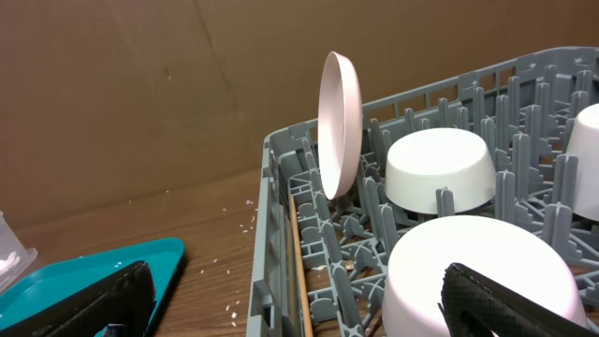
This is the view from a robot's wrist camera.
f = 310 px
The gap between the jaw tips and the stick at (296, 248) is about 26.0 centimetres.
